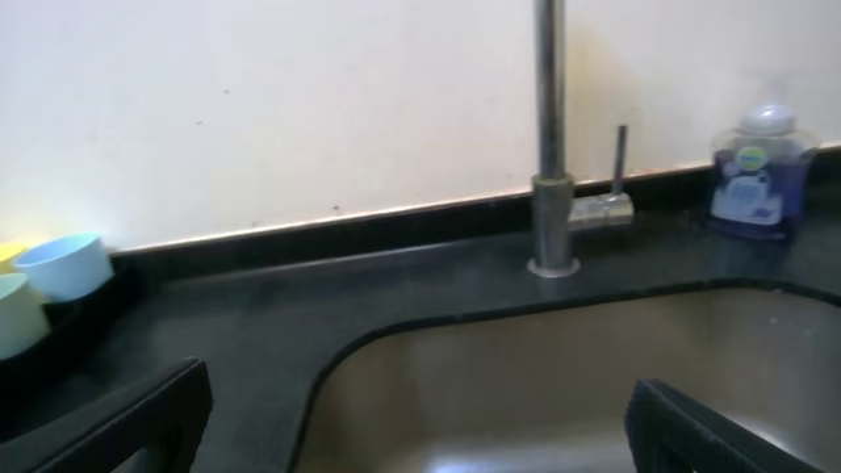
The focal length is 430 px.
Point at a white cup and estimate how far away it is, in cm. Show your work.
Position in the image: (24, 326)
Opposite edges: (24, 276), (24, 350)
Size in pixels = 350 - 276 = 74 px
Physical size: about 6.7 cm
Distance = focal length * physical size / size in pixels = 430 * 6.7 / 74 = 38.9 cm
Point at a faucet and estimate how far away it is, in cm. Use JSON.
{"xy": [565, 214], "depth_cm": 37.7}
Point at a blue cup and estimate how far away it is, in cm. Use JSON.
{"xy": [66, 264], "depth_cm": 43.1}
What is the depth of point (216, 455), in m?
0.286
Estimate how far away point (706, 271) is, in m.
0.376
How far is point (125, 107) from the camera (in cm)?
44.2
